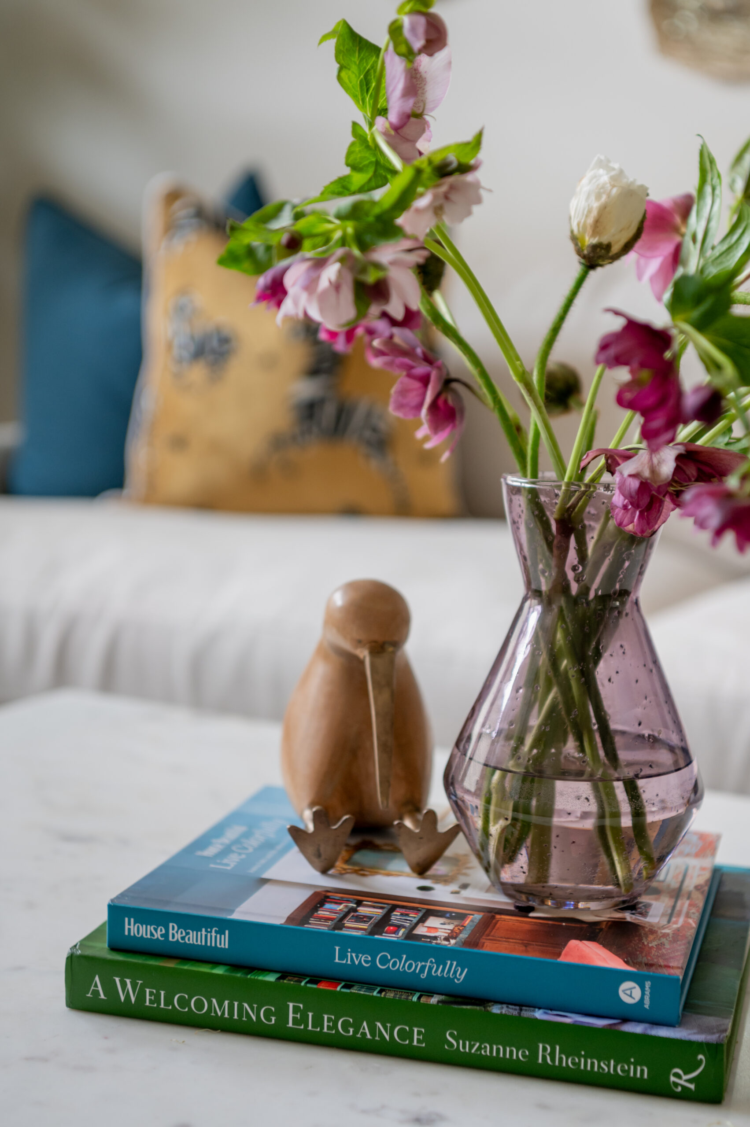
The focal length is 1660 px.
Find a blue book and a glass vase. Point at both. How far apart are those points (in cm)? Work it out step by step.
Blue book: at (414, 922), depth ≈ 77.5 cm
Glass vase: at (573, 717), depth ≈ 75.9 cm
Offset in the image plane ≈ 12.1 cm
Depth offset = 77.5 - 75.9 = 1.6 cm
Total distance = √(offset in the image plane² + depth offset²) = √(12.1² + 1.6²) = 12.2 cm
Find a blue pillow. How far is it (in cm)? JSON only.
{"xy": [80, 352], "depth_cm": 221.7}
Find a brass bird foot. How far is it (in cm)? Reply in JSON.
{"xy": [322, 837], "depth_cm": 82.8}
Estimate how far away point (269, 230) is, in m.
0.71
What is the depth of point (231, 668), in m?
1.50
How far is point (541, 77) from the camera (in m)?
2.32
